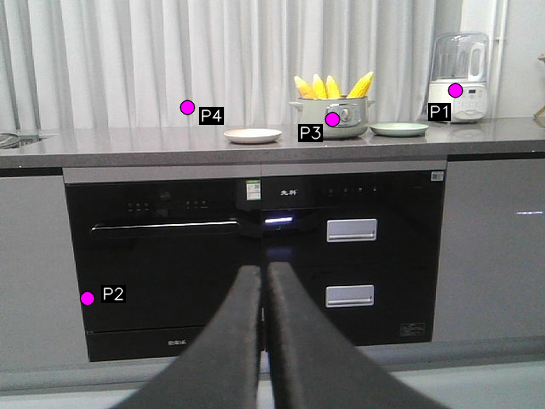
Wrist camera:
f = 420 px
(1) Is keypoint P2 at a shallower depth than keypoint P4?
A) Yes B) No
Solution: A) Yes
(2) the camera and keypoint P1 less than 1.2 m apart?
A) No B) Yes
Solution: A) No
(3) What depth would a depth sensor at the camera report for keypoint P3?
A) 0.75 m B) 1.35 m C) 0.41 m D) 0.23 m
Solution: B) 1.35 m
